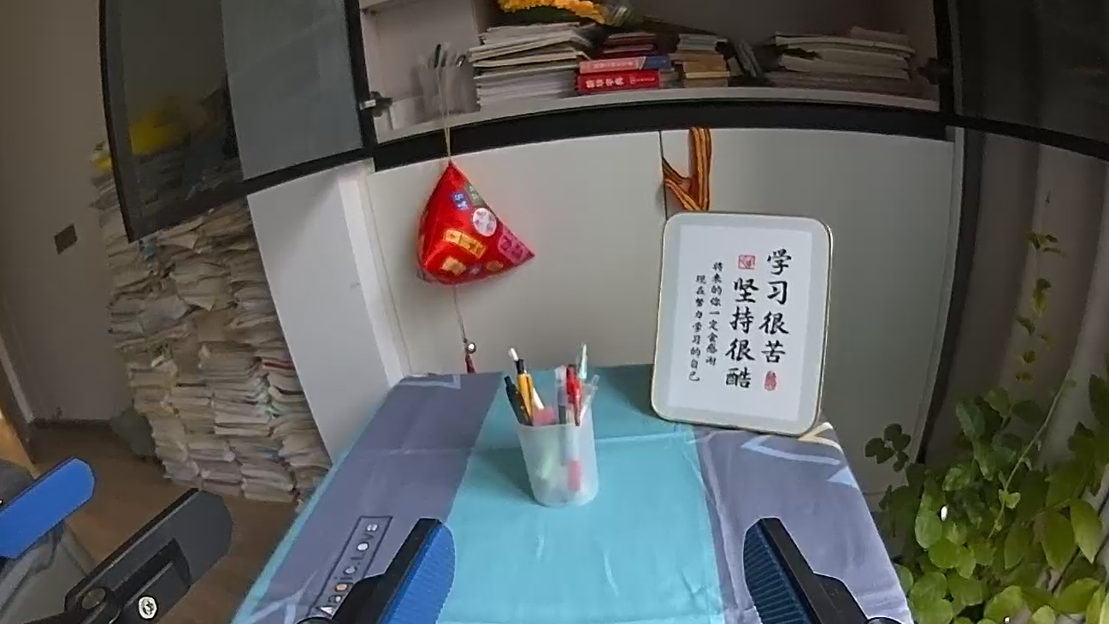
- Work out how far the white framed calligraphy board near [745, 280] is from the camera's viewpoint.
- 56.1 cm
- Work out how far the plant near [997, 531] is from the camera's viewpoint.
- 52.0 cm
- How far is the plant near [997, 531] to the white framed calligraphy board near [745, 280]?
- 46.6 cm
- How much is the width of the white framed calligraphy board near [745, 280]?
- 19.1 cm
